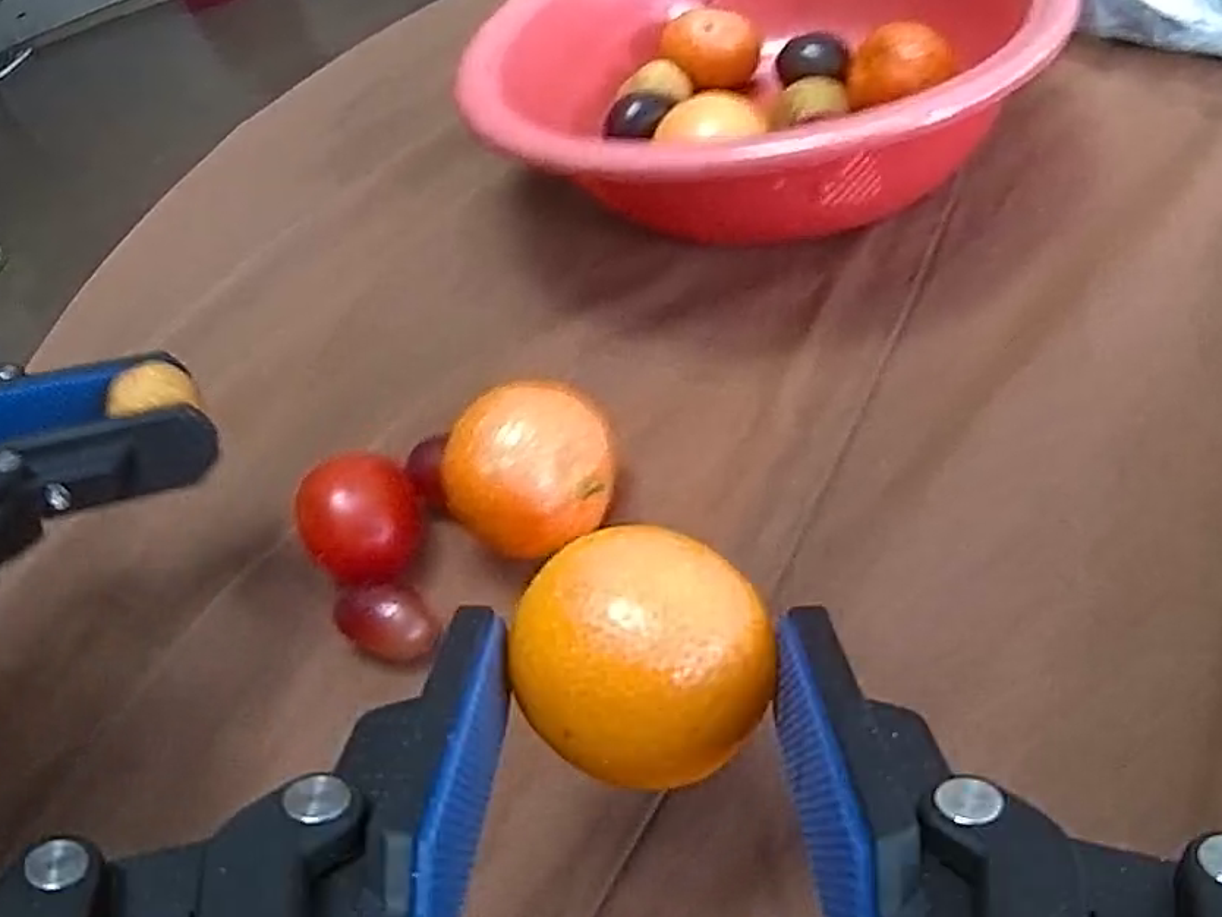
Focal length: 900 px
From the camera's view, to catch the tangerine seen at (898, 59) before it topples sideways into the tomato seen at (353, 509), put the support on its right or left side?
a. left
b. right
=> a.
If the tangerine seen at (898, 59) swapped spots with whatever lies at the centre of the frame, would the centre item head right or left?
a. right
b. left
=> a.
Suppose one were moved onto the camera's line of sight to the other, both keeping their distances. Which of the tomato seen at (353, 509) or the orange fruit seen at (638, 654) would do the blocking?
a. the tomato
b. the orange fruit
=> b.
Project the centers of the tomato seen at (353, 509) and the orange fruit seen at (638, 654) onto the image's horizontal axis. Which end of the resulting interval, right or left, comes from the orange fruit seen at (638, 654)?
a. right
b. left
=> a.
